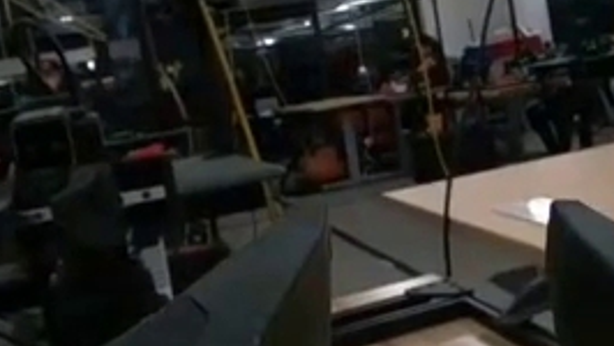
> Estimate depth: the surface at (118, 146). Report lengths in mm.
Roughly 618 mm.
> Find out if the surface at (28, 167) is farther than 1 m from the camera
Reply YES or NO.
NO.
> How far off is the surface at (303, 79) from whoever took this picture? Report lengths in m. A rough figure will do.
Roughly 5.85 m.
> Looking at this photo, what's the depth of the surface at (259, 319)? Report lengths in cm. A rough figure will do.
Roughly 7 cm.
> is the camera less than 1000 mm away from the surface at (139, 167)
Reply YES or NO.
YES.
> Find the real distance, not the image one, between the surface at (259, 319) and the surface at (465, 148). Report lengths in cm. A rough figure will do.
Roughly 500 cm.
